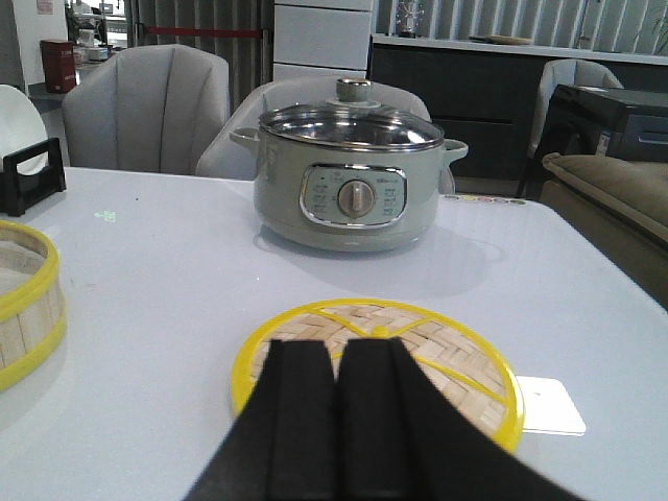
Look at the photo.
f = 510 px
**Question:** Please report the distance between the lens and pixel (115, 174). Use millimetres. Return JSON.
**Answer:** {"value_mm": 864}

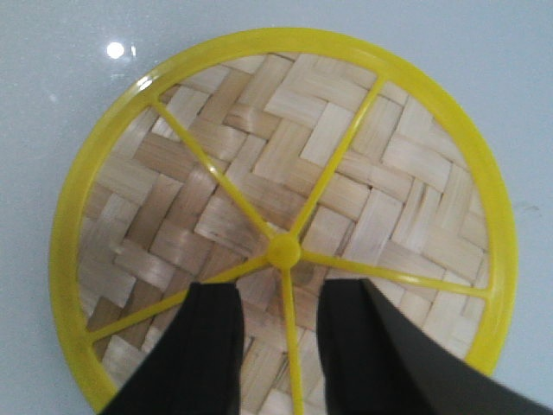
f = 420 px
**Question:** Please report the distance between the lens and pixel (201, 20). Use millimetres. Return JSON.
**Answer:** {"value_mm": 232}

